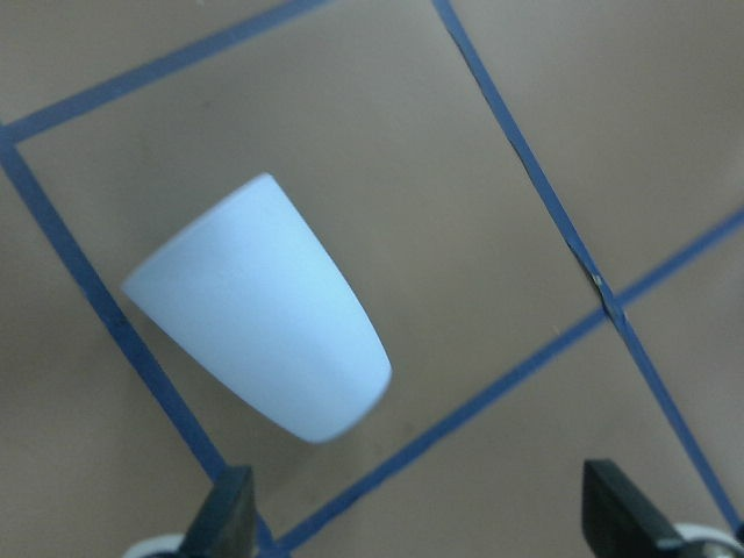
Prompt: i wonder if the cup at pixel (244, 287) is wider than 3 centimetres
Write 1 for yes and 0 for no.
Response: 1

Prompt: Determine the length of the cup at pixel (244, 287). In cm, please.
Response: It comes to about 10.5 centimetres.

